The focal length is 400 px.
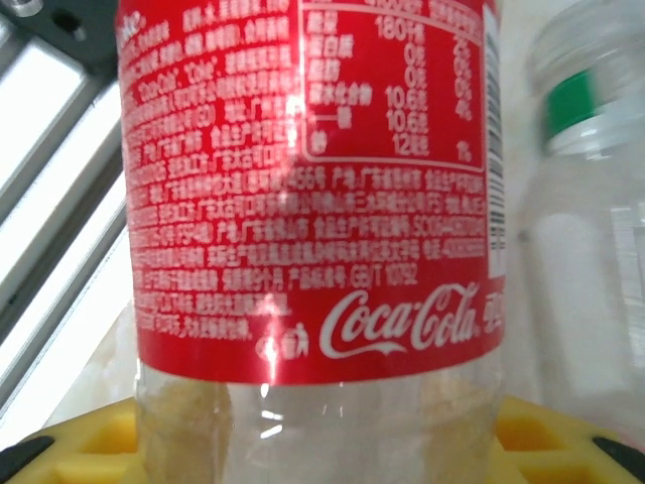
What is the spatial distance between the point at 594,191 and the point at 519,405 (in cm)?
12.8

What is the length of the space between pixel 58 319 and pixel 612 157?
0.670ft

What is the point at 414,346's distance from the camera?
53 millimetres

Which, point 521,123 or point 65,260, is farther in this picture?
point 521,123

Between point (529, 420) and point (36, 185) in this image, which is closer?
point (529, 420)

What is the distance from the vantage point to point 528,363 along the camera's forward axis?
0.168 m

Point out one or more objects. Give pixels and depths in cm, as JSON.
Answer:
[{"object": "red-labelled Coca-Cola bottle", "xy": [312, 202], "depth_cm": 4.9}]

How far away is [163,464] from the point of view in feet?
0.183

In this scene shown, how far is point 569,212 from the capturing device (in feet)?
0.577

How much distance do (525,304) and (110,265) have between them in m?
0.166

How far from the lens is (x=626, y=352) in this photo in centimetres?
17.5

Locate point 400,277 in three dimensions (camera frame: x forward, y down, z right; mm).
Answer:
(51, 4, 10)

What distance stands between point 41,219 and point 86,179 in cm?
2.0

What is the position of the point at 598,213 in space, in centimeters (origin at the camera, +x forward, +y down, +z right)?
(16.5, -1.4, 11.6)

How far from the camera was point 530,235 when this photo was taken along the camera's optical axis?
17.2cm

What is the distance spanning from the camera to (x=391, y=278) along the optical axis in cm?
5.1

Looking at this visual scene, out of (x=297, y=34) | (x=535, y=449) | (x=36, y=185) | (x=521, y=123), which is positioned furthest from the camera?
(x=521, y=123)

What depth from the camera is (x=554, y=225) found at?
17.4 cm
